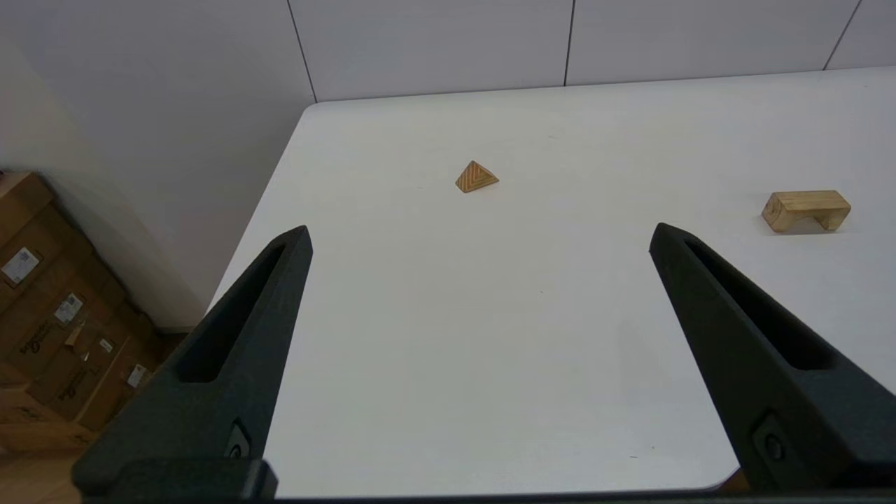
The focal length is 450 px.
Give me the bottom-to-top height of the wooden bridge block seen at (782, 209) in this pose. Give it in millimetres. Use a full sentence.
The wooden bridge block seen at (782, 209) rises 32mm from the table.

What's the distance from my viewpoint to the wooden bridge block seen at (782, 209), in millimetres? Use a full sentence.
Measured from the camera, the wooden bridge block seen at (782, 209) is 437mm away.

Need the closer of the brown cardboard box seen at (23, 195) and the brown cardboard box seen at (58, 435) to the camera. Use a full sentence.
Between the brown cardboard box seen at (23, 195) and the brown cardboard box seen at (58, 435), the one closer to the camera is the brown cardboard box seen at (23, 195).

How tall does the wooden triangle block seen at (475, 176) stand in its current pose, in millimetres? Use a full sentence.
As it sits, the wooden triangle block seen at (475, 176) is 18mm tall.

